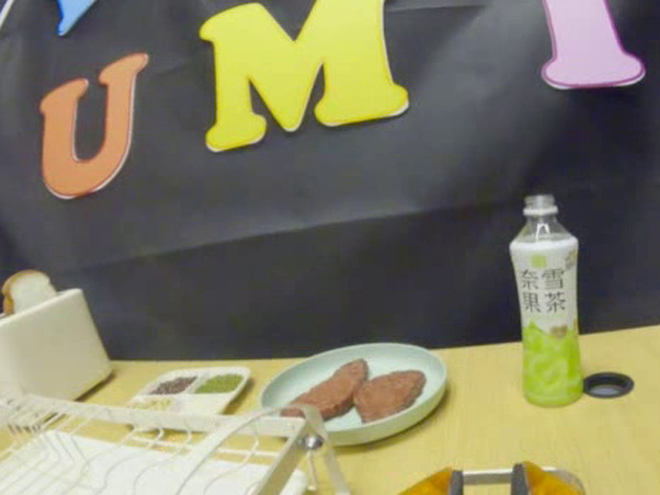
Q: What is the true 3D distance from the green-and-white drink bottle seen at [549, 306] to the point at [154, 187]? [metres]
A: roughly 0.688 m
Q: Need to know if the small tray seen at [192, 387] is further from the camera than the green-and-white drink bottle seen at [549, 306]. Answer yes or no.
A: yes
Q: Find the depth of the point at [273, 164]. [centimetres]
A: Roughly 70.2 cm.
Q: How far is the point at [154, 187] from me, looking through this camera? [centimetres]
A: 77.2 cm, roughly.
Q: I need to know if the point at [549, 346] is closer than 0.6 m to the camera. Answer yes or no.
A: yes
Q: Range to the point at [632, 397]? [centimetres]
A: 31.7 cm or so.
